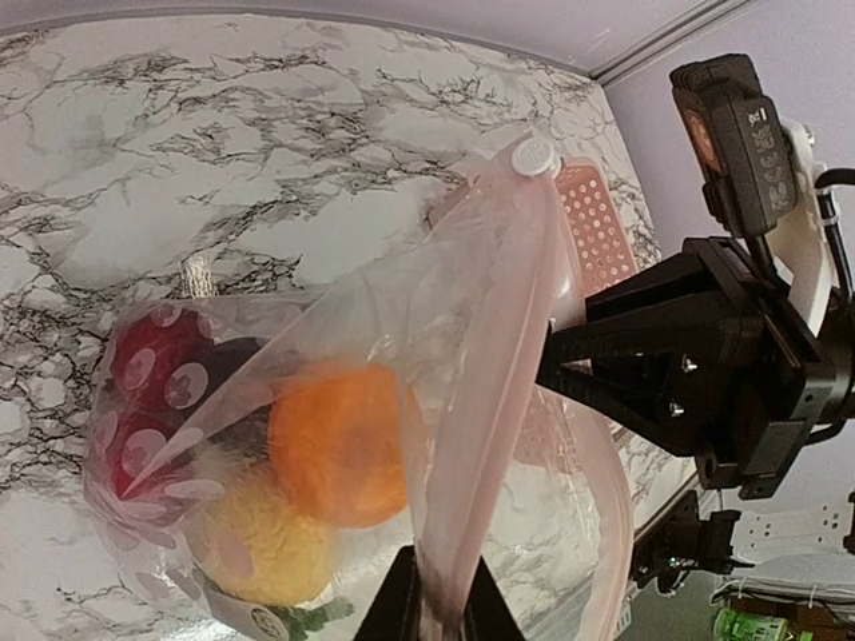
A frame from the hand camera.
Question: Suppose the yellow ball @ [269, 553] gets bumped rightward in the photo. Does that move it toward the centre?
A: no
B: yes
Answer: B: yes

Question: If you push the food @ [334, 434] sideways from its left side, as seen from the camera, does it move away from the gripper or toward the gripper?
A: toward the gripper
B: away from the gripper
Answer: A: toward the gripper

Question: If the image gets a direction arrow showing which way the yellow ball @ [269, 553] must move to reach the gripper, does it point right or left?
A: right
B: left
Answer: A: right

